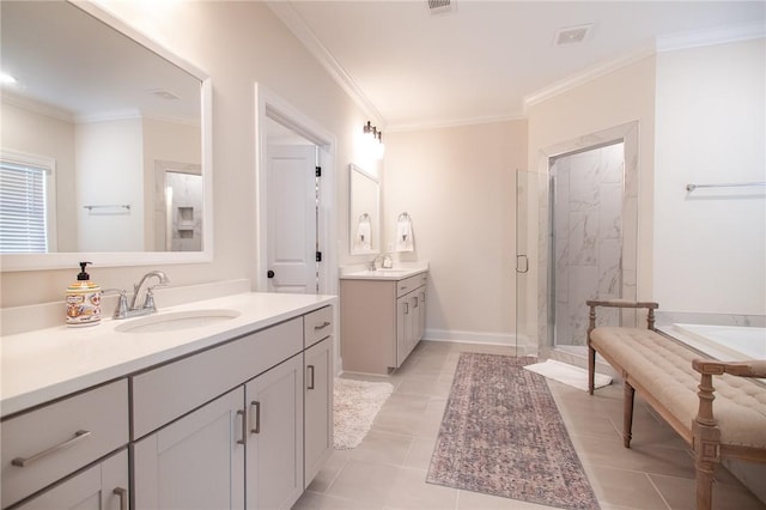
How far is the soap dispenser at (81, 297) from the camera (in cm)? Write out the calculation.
Edges: (83, 261), (83, 325)
Physical size ≈ 20.0 cm
Size in the image = 325 − 261 = 64 px
Focal length ≈ 350 px
Distance from the camera = focal length × physical size ÷ size in the image = 350 × 20.0 ÷ 64 = 109.4 cm
